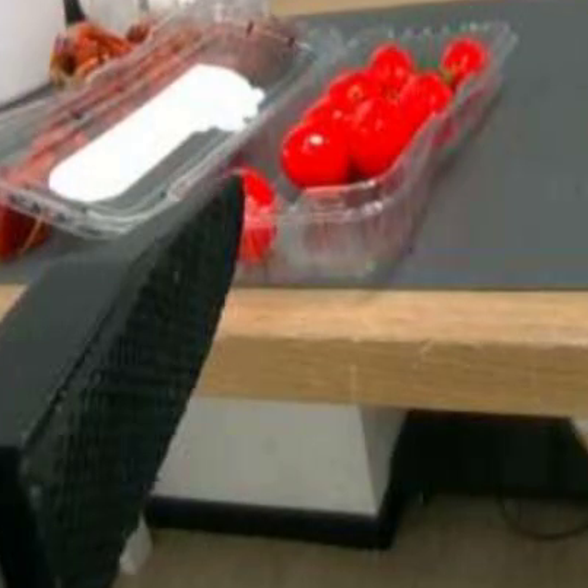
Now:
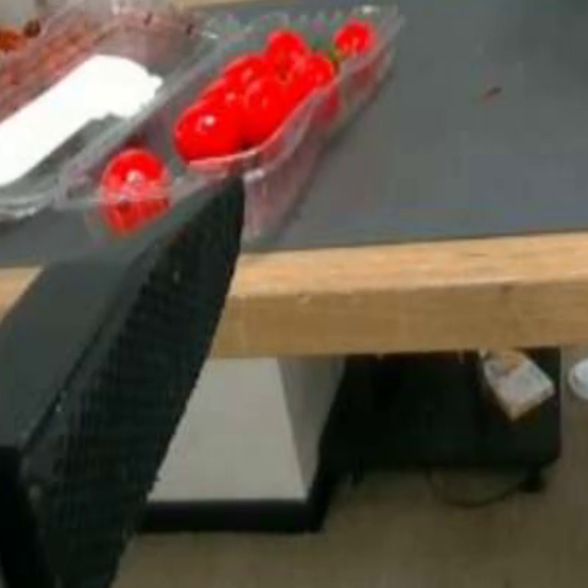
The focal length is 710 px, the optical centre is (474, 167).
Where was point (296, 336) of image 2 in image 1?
[415, 387]
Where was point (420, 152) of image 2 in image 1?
[540, 185]
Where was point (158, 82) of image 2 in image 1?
[260, 96]
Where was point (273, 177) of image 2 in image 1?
[392, 210]
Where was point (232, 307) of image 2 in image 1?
[345, 349]
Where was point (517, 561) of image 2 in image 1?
out of view
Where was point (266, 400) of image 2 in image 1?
[341, 412]
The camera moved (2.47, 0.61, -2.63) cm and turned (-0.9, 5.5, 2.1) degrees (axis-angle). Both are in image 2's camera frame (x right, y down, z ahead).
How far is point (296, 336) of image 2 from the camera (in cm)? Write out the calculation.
Same point in image 1: (415, 387)
Lens distortion: small, but non-square pixels can throw off triangulation
Estimated depth ≈ 26.3 cm
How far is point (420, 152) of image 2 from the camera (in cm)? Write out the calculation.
Same point in image 1: (540, 185)
Lens distortion: small
Corrected for the turn = (540, 185) rotated by (0.9, -5.5, -2.1) degrees = (472, 173)
Disparity in x = 472 - 420 = 52 px
Pixels from centre = 472 - 474 = -2 px
Depth = (focal length * move right - pixels from centre * move ahead) / disparity = (710 * 2.47 - (-2) * (-2.63)) / 52 = (1753.7 - 5.26) / 52 = 1748.44 / 52 = 33.6 cm
